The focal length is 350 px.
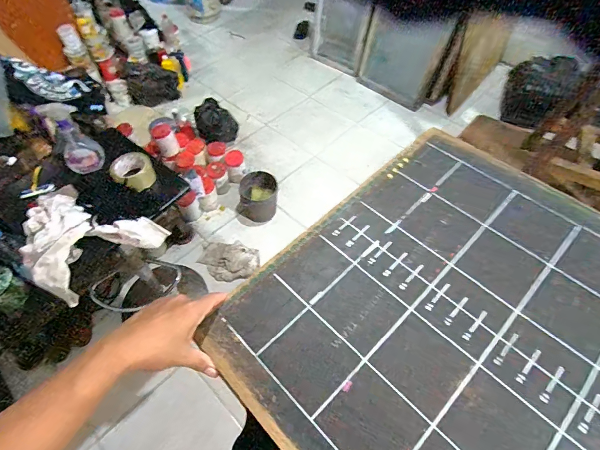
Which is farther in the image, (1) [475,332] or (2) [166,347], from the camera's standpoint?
(1) [475,332]

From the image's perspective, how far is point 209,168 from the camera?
1839mm

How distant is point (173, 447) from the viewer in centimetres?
123.4

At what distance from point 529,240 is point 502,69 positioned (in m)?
2.31

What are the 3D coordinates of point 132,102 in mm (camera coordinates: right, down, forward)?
(-1188, -866, 2381)

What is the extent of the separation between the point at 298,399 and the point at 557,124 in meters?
1.86

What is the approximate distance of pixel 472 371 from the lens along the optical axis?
46.8 cm

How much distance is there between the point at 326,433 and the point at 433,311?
217 mm

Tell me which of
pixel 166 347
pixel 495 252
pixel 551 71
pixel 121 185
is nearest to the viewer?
pixel 166 347

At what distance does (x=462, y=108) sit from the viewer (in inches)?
95.73

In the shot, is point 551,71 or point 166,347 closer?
point 166,347

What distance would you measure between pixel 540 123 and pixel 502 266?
1613 millimetres

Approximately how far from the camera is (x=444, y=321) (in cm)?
50.4

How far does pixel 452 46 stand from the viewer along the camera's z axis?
6.786 ft

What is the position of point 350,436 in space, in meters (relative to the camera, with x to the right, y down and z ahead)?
(0.057, 0.247, 0.420)

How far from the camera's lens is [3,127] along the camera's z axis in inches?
37.35

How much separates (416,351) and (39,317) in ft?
4.71

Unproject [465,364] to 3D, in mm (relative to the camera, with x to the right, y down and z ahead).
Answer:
(208, 177, 472)

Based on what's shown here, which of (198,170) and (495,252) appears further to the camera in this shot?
(198,170)

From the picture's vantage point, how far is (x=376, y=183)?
2.112ft

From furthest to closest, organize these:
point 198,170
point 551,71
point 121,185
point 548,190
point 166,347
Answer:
1. point 551,71
2. point 198,170
3. point 121,185
4. point 548,190
5. point 166,347

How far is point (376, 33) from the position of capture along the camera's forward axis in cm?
229.7

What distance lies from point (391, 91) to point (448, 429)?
2.38 meters
